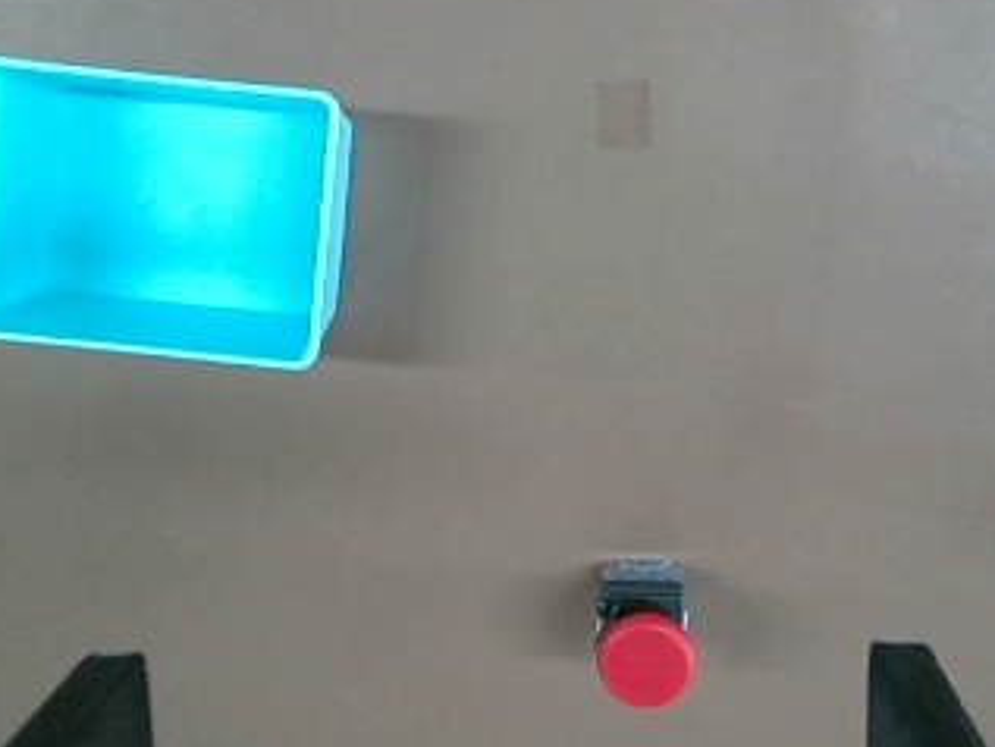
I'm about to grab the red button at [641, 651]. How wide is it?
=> ~3.9 cm
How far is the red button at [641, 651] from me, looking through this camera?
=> ~48.1 cm
